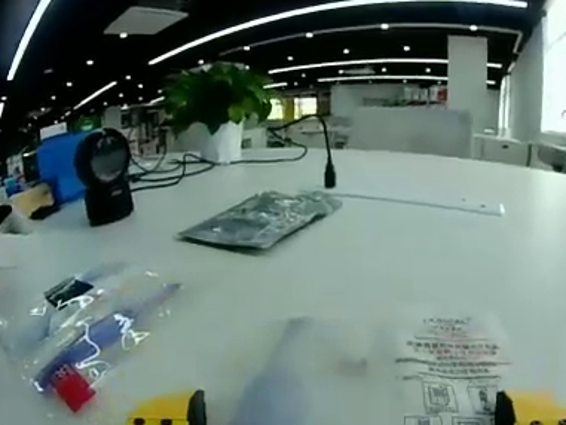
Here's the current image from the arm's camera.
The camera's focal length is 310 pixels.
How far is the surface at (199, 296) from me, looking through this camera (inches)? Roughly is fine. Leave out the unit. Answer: 8
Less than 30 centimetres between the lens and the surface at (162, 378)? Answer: yes
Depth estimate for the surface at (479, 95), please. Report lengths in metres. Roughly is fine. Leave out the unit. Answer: 4.20
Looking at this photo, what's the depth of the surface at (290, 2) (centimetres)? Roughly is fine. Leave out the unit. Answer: 376
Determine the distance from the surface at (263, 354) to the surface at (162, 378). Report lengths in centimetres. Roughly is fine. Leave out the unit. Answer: 6
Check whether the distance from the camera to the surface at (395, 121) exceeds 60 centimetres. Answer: yes
